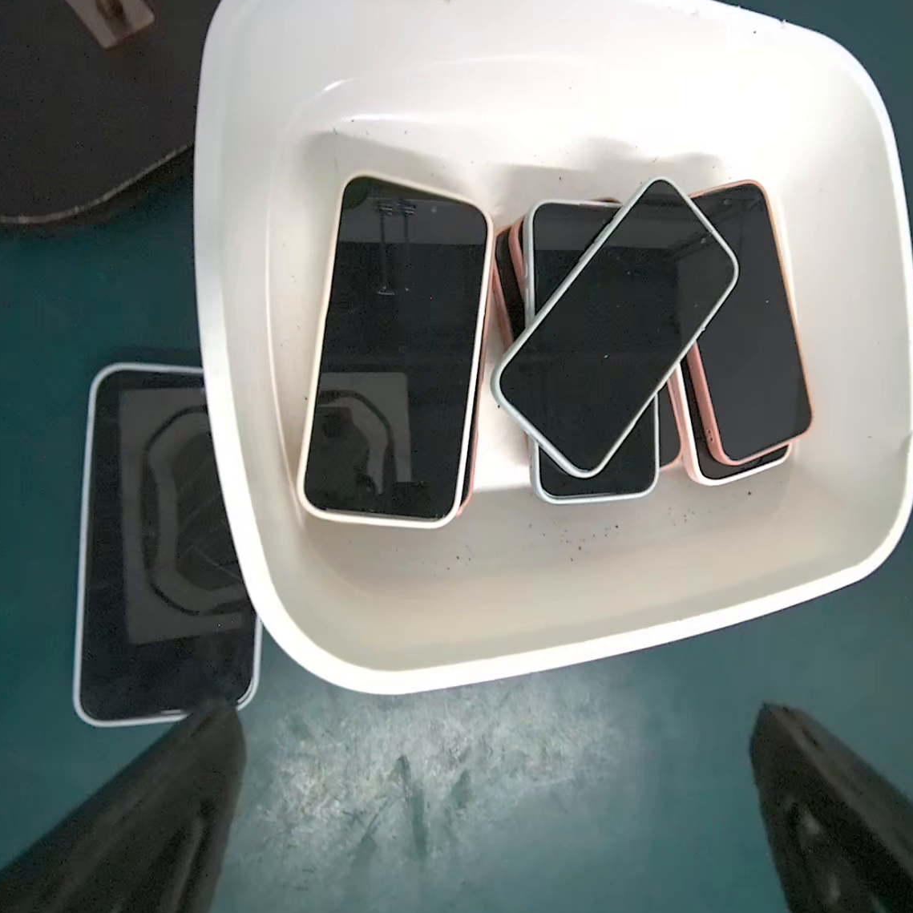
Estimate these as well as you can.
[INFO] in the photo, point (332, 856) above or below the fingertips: Below
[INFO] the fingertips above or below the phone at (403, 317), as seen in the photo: Below
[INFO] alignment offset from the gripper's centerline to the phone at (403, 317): Left 0.04m; up 0.02m
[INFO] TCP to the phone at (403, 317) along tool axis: 0.18m
